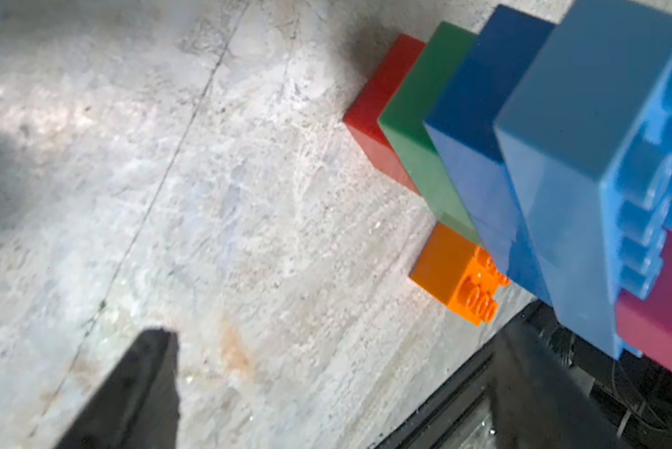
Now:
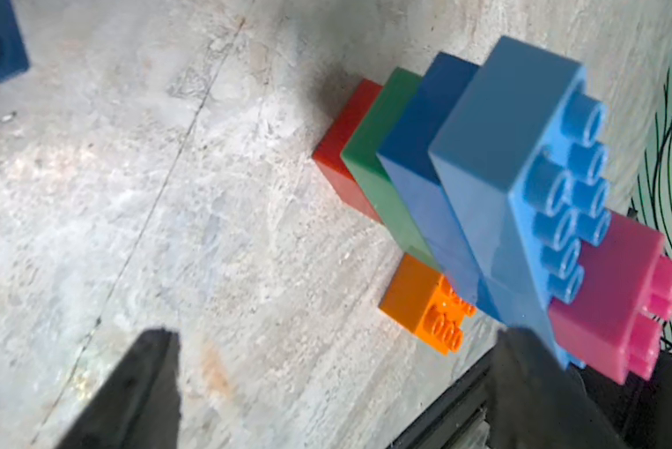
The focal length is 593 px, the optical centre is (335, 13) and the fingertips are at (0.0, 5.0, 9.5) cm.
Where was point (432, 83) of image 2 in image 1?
[490, 42]
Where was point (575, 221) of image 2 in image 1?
[665, 211]
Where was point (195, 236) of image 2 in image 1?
[213, 209]
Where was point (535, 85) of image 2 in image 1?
[633, 51]
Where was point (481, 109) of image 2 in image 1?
[561, 79]
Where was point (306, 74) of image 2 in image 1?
[339, 28]
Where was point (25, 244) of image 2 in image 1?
[11, 223]
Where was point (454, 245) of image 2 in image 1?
[506, 224]
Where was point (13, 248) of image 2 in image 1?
out of view
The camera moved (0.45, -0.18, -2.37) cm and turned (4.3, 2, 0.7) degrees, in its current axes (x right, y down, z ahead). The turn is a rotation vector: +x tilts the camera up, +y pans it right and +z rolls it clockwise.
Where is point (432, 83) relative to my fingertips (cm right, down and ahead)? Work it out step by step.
Same point in image 1: (490, 42)
Lens distortion: small
With the camera's turn undone = (490, 42) rotated by (-4.3, -2, -0.7) degrees = (470, 85)
Disparity in x = 470 - 432 = 38 px
Pixels from centre = 470 - 335 = 135 px
Depth = (focal length * move right - pixels from centre * move ahead) / disparity = (593 * 0.45 - 135 * (-2.37)) / 38 = (266.85 - (-319.95)) / 38 = 586.8 / 38 = 15.4 cm
Right of the camera = (x - centre x) * depth / focal length = (432 - 335) * 15.4 / 593 = 2.5 cm
Down from the camera = (y - centre y) * depth / focal length = (83 - 13) * 15.4 / 593 = 1.8 cm
Offset = (right, down, depth) - fingertips = (2.5, 1.8, 15.4) - (0.0, 5.0, 9.5) = (2.5, -3.2, 5.9) cm
If I closed now, would that point be between the fingertips? no
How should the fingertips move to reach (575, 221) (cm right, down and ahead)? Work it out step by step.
Same point in image 1: (665, 211)
Lens distortion: small
With the camera's turn undone = (665, 211) rotated by (-4.3, -2, -0.7) degrees = (650, 254)
Disparity in x = 650 - 575 = 75 px
Pixels from centre = 650 - 335 = 315 px
Depth = (focal length * move right - pixels from centre * move ahead) / disparity = (593 * 0.45 - 315 * (-2.37)) / 75 = (266.85 - (-746.55)) / 75 = 1013.4 / 75 = 13.5 cm
Right of the camera ~ 5.5 cm
Down from the camera ~ 4.4 cm
Offset = (right, down, depth) - fingertips = (5.5, 4.4, 13.5) - (0.0, 5.0, 9.5) = (5.5, -0.6, 4.0) cm
If I closed now, would that point be between the fingertips? no
